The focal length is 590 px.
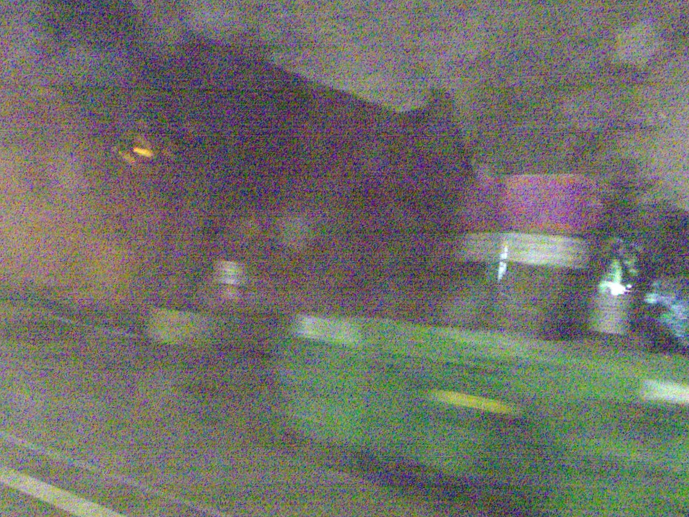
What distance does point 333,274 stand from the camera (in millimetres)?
32195

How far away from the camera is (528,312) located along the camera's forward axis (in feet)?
23.4

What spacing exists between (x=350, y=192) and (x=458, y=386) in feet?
92.4

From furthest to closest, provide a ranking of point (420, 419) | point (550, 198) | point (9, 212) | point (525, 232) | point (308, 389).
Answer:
point (9, 212) > point (525, 232) > point (550, 198) > point (308, 389) > point (420, 419)

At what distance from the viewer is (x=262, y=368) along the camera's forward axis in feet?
44.6

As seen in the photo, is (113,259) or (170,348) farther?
(113,259)

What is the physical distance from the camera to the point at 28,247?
23519 millimetres

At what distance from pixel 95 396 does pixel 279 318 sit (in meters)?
22.2

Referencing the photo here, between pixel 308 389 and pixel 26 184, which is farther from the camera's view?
pixel 26 184

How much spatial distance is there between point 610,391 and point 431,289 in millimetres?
32541

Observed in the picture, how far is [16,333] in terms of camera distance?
12326 millimetres

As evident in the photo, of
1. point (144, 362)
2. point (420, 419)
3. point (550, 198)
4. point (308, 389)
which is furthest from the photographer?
point (144, 362)

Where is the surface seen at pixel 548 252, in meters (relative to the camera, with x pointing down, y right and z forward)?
(-0.05, 2.12, 6.36)

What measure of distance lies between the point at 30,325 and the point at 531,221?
36.2 ft

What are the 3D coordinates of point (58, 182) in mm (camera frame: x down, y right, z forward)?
(-3009, -11812, 24215)

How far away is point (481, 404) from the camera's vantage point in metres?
4.86

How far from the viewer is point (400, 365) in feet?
17.5

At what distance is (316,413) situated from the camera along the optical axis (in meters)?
5.56

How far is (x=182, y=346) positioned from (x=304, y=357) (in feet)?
35.6

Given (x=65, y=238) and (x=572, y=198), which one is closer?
(x=572, y=198)

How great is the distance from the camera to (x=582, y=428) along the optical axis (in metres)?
4.01

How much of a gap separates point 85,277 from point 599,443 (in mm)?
21683

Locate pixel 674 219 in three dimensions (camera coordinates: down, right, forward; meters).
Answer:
(-3.41, 31.36, 59.00)
